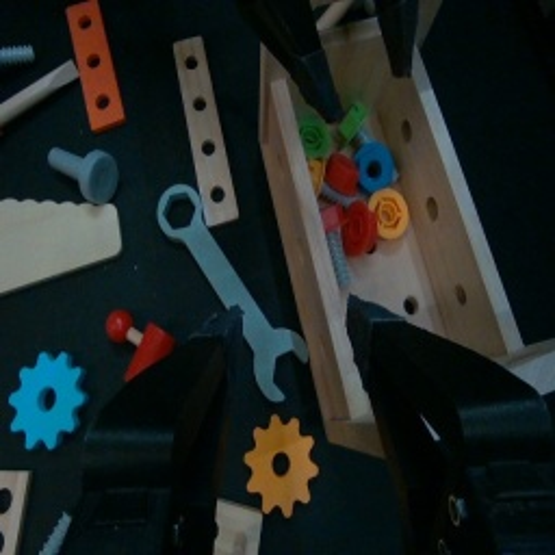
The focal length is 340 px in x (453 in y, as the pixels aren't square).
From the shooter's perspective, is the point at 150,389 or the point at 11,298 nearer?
the point at 150,389

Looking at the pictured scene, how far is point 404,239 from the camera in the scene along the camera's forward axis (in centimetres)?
28.4

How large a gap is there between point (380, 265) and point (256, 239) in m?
0.103

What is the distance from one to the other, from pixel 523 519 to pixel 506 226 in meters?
0.301

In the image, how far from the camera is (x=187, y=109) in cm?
30.7

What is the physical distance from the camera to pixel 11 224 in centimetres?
27.3

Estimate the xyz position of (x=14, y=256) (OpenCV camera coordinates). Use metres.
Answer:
(-0.210, -0.011, 0.266)

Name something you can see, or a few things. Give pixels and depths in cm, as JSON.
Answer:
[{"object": "larger blue toothed gear", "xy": [44, 402], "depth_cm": 24.8}, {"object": "orange gear", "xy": [278, 462], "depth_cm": 25.0}, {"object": "red bolt", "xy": [135, 337], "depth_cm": 24.9}, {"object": "blue wrench", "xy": [228, 285], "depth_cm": 26.5}]

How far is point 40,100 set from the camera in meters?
0.301

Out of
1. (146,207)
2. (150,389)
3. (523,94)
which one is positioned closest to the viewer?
(150,389)

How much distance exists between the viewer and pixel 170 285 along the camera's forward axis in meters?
0.273

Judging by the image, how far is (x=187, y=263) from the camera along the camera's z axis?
27.7 centimetres

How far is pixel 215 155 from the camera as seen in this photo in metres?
0.296

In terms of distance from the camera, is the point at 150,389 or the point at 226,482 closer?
the point at 150,389

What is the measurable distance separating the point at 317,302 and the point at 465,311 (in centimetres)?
10.9

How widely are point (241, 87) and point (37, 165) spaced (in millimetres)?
186

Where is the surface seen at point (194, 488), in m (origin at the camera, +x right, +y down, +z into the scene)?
(-0.025, 0.048, 0.101)

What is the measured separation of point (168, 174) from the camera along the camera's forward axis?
0.295 metres
